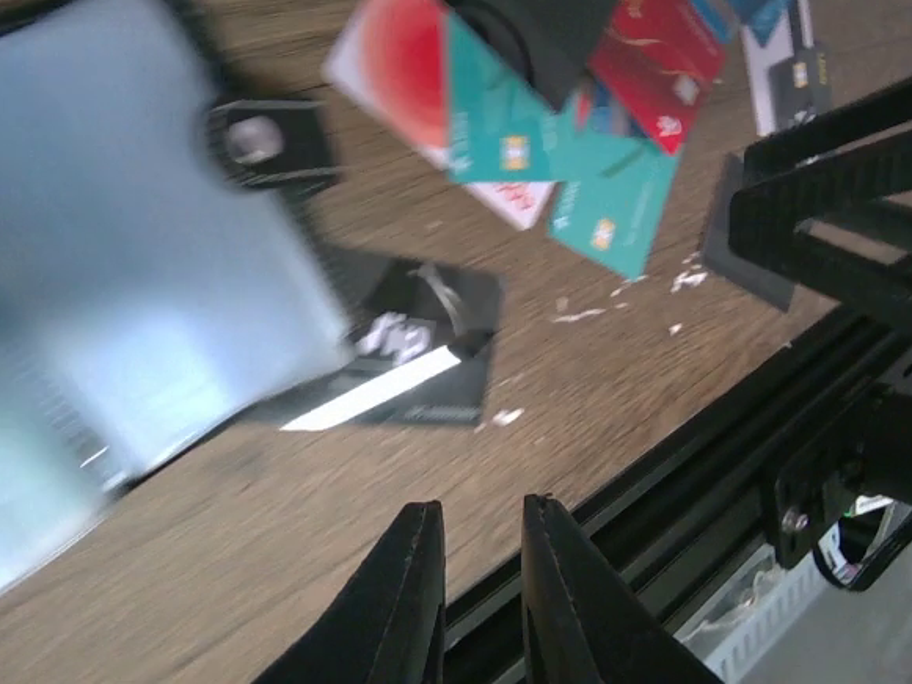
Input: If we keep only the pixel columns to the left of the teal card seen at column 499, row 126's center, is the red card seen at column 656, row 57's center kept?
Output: no
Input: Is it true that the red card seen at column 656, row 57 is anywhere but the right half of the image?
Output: no
